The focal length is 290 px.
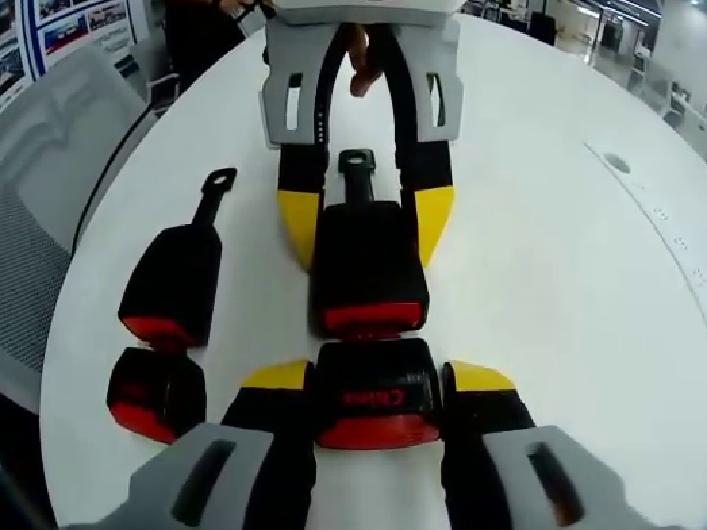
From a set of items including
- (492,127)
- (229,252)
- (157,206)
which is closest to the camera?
(229,252)

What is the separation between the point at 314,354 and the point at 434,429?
68 mm

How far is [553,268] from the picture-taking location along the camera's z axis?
0.510ft

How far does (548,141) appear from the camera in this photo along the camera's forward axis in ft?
0.82

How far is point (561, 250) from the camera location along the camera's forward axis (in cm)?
16.3

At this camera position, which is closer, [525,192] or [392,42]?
[392,42]

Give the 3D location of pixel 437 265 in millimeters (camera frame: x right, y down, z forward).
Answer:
(49, 1, 163)

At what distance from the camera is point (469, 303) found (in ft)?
0.49

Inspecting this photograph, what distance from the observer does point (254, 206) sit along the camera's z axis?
0.20 meters

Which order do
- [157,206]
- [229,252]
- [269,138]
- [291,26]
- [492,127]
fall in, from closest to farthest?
1. [291,26]
2. [269,138]
3. [229,252]
4. [157,206]
5. [492,127]

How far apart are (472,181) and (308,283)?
0.488ft

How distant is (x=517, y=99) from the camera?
312 millimetres

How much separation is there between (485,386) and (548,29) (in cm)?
493.2

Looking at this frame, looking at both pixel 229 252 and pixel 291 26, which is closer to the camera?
pixel 291 26

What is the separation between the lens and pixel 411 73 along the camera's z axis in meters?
0.11

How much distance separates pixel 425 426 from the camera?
0.09m

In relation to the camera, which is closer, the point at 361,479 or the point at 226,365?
the point at 361,479

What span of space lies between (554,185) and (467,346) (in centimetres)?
17.9

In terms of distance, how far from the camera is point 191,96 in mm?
386

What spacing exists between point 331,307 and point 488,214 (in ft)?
0.45

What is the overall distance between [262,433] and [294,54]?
0.467 feet

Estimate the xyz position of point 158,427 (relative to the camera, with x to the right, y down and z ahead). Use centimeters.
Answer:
(-8.6, 7.4, 8.9)

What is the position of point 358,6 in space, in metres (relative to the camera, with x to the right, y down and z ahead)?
(0.001, -0.102, 0.079)
